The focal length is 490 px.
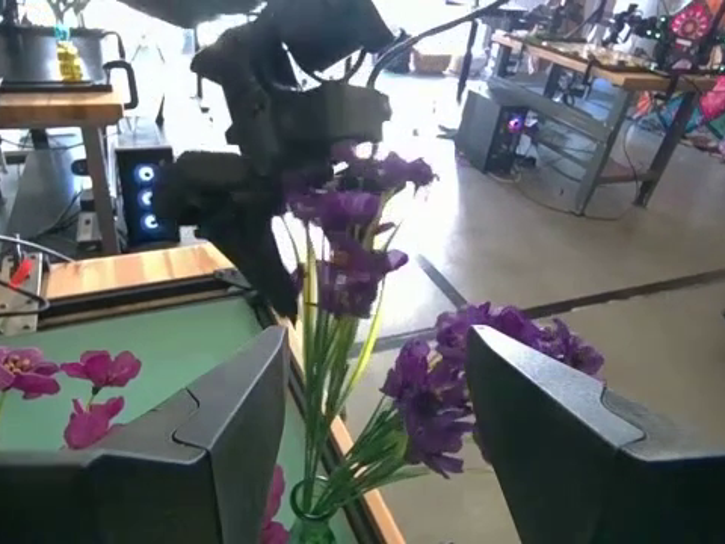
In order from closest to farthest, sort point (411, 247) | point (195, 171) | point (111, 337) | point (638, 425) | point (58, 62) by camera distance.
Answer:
point (638, 425) < point (195, 171) < point (111, 337) < point (58, 62) < point (411, 247)

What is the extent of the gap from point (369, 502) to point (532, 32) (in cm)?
373.9

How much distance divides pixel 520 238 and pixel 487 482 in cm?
162.3

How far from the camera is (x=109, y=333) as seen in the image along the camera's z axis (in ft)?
2.089

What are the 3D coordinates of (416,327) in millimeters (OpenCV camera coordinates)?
(221, 228, 2058)

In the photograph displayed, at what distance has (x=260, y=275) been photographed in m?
0.310

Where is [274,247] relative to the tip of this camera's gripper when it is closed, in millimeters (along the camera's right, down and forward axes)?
(-61, -33, 193)

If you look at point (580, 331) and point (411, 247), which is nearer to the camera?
point (580, 331)

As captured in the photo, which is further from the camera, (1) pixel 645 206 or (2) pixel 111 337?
(1) pixel 645 206

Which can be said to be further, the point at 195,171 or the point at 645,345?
the point at 645,345

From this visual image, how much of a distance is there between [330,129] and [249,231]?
0.081m

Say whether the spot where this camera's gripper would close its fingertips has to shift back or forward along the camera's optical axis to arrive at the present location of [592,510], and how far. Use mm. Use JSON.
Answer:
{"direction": "back", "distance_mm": 44}

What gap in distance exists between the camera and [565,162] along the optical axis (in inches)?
131.85

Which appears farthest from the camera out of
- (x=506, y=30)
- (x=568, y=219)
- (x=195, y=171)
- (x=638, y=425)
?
(x=506, y=30)

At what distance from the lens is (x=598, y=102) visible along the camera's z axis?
318.3 centimetres

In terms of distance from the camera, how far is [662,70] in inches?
112.64

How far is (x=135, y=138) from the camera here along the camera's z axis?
82.65 inches

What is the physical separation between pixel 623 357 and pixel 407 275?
3.188 ft

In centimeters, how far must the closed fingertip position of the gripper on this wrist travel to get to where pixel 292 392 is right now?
52.7

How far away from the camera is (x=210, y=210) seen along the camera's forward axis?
28.5cm

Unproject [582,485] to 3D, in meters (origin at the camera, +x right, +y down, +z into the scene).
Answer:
(0.030, 0.029, 0.068)

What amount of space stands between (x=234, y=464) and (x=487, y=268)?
8.237ft

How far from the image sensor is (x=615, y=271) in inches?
102.79

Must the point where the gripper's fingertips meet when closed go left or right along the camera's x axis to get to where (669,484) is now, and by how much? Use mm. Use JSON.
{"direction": "right", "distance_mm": 26}

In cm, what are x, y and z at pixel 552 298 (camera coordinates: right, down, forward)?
(88.8, 12.3, 233.7)

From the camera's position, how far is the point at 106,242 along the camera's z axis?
65.23 inches

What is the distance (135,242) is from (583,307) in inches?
82.24
